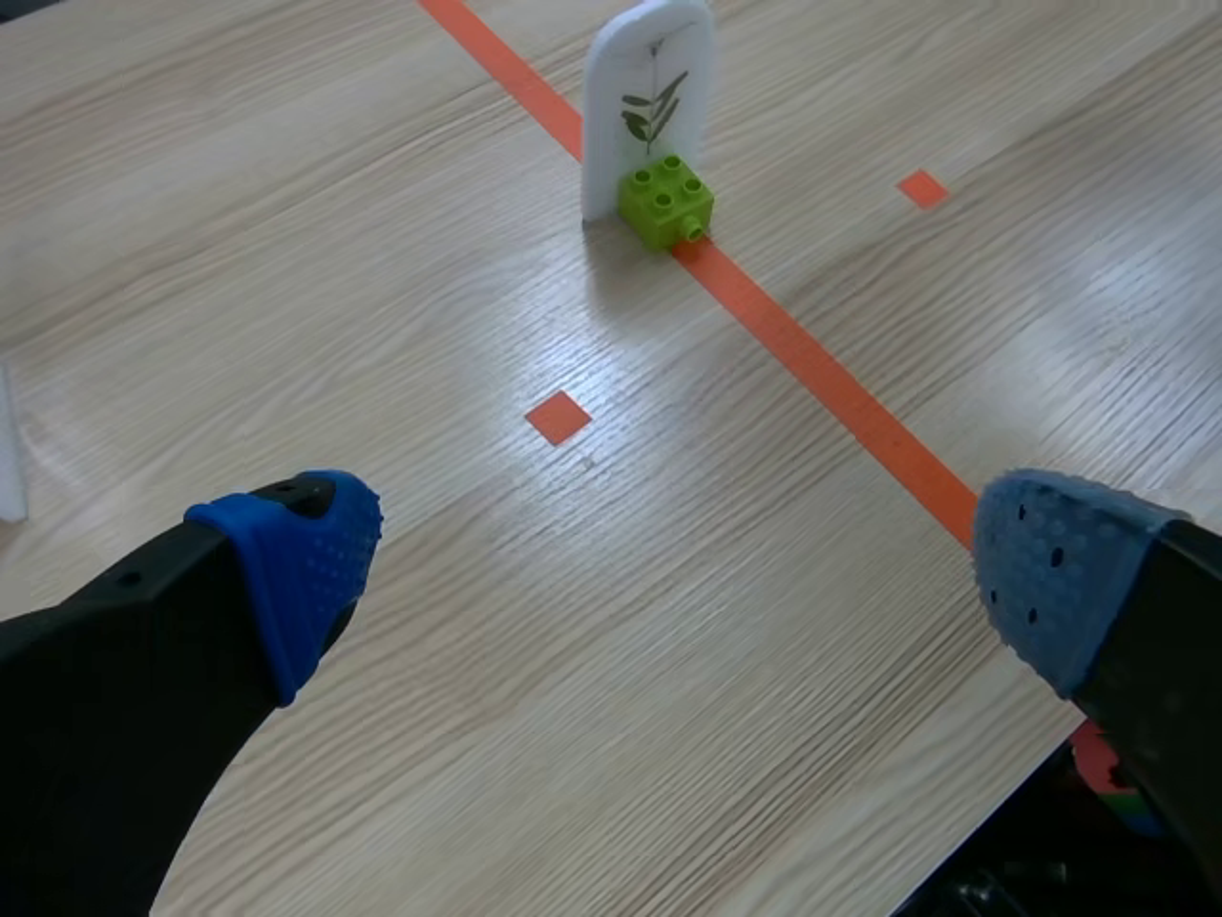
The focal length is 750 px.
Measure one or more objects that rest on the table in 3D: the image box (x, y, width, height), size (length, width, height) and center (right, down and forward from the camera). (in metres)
green toy block: [619, 155, 95, 95]; [0.034, 0.032, 0.021]; [0.024, -0.110, 0.332] m

